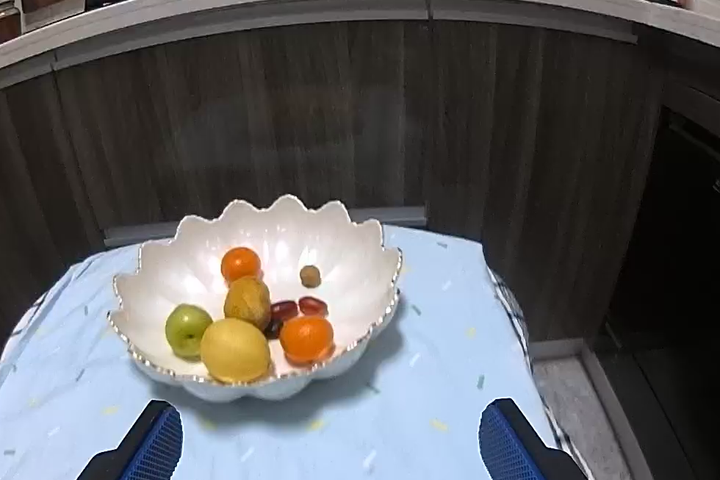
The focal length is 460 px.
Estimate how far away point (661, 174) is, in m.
0.581
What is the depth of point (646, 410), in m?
0.665
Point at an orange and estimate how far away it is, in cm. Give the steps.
Position in the image: (308, 340)
Edges: (279, 339), (333, 339)
Size in pixels = 333 - 279 = 54 px
Actual size: about 4.6 cm
Depth = focal length * actual size / size in pixels = 460 * 4.6 / 54 = 39.2 cm
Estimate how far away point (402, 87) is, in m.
0.606
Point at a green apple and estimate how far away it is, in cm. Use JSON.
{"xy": [186, 324], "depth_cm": 39.3}
